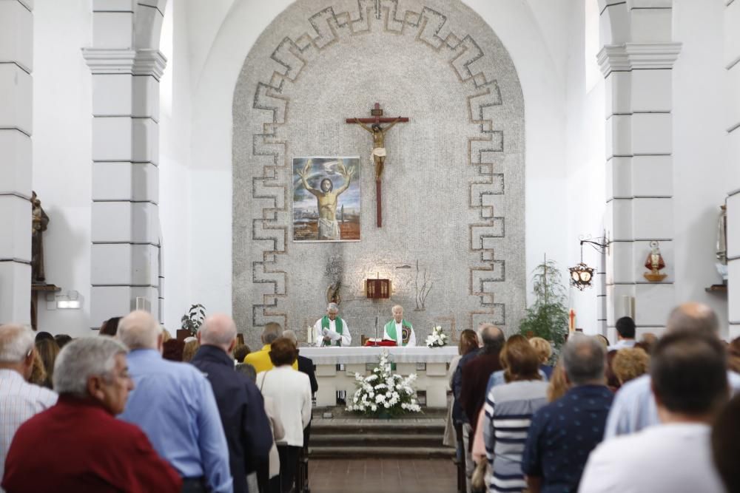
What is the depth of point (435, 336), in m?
13.586
